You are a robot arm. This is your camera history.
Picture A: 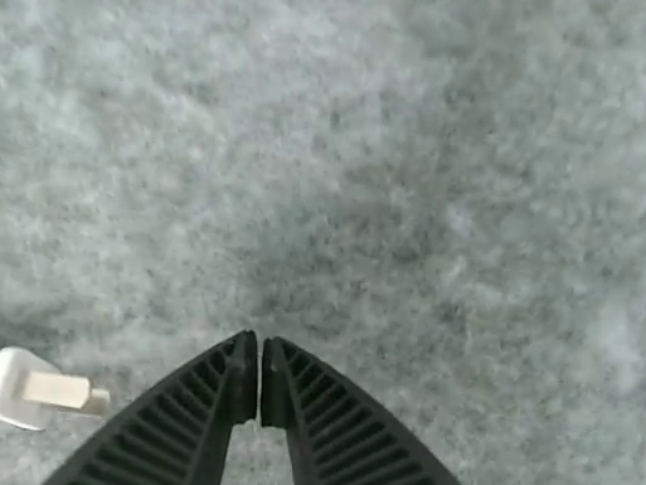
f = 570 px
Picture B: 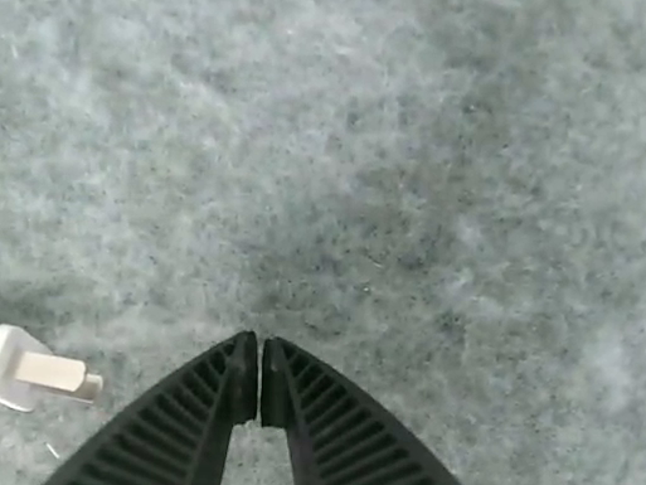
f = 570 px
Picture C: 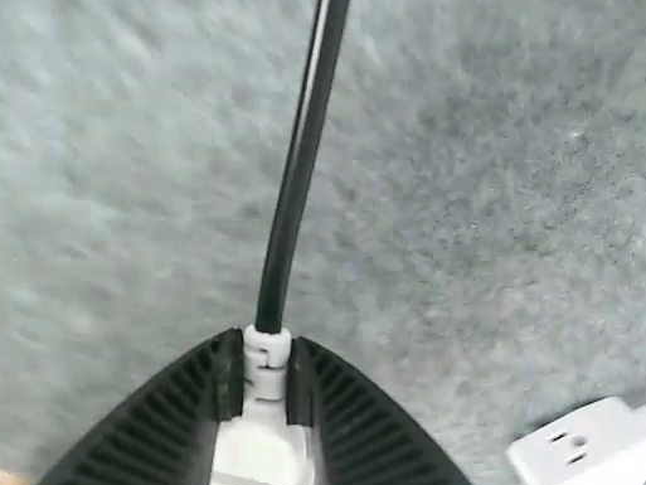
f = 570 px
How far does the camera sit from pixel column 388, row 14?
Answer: The camera is 6.9in from pixel column 388, row 14.
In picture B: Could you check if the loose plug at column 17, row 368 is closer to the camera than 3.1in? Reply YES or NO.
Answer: NO
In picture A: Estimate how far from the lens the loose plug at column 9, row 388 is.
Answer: I'd say 4.6in.
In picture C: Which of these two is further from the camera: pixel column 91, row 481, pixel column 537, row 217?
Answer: Looks like pixel column 537, row 217.
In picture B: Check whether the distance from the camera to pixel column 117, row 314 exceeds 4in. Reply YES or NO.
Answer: YES
